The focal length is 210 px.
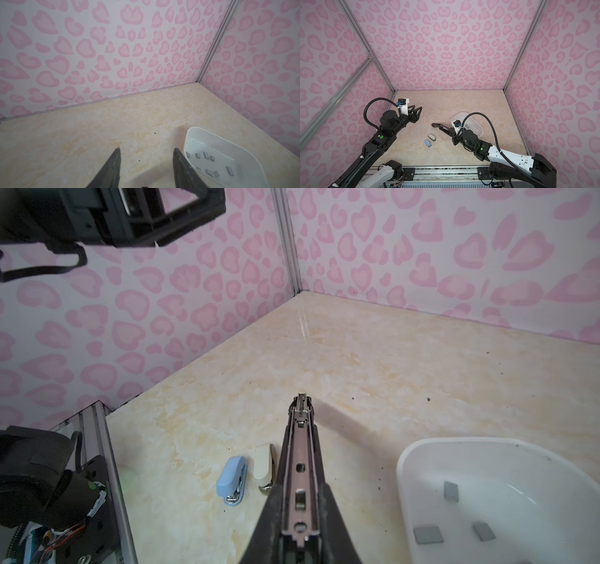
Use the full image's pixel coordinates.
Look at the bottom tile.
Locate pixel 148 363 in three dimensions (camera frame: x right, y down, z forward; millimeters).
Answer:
(-438, -34, 612)

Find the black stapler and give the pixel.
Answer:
(300, 448)

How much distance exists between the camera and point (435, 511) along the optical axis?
0.24 meters

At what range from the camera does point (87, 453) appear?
1.402 feet

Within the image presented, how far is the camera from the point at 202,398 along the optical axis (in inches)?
18.87

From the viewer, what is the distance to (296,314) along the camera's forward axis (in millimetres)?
683

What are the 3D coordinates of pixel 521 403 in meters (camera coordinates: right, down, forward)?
(0.338, 0.038, 0.318)

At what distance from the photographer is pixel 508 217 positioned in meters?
0.38

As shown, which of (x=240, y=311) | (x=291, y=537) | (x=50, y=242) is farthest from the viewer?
(x=240, y=311)

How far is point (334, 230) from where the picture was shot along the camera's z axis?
637 mm

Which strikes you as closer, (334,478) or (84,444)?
(334,478)

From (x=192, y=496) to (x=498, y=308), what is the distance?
0.69 metres

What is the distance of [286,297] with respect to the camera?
87.2 centimetres

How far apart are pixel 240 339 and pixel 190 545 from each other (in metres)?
0.48

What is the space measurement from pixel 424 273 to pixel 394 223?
0.13 meters

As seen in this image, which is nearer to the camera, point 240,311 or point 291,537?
point 291,537

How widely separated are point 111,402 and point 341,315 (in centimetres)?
68.5

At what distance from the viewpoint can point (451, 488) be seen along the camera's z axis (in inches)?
9.96
